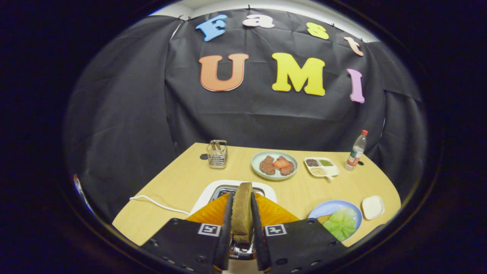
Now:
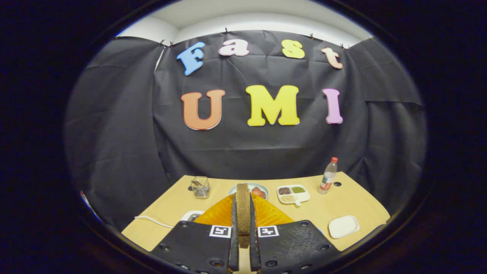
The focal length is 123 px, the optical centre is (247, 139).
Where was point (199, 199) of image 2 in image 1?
[215, 169]
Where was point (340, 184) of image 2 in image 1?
[362, 164]
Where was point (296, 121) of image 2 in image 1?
[322, 93]
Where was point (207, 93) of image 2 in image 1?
[229, 56]
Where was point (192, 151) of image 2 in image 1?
[207, 116]
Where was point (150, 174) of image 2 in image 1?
[154, 143]
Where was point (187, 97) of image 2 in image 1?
[206, 59]
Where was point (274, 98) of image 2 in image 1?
[301, 67]
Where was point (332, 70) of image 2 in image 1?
[354, 55]
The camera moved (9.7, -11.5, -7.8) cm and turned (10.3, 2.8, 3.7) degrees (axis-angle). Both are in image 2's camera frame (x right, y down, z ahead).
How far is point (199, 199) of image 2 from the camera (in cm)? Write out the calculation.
Same point in image 1: (215, 169)
Lens distortion: too large to triangulate
Estimated depth ≈ 52.1 cm
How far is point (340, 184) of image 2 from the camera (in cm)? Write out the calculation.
Same point in image 1: (362, 164)
Lens distortion: too large to triangulate
Estimated depth ≈ 55.7 cm
